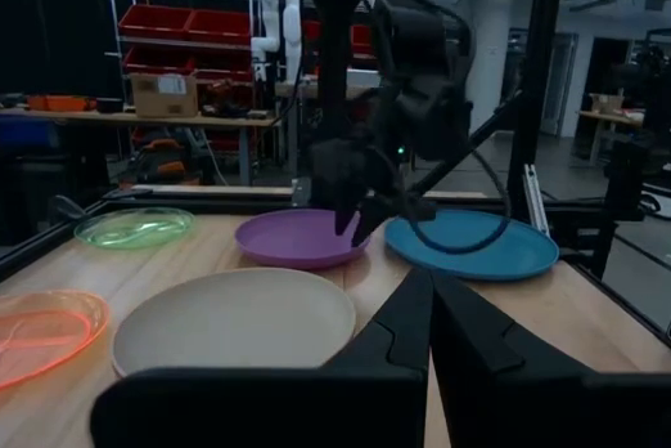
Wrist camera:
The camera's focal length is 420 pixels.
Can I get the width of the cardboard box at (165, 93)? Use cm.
approximately 28.4 cm
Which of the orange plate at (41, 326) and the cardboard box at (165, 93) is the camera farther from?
the cardboard box
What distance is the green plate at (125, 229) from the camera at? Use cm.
approximately 63.2 cm
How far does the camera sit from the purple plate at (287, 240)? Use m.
approximately 0.643 m
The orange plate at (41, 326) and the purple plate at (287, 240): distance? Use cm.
approximately 30.8 cm
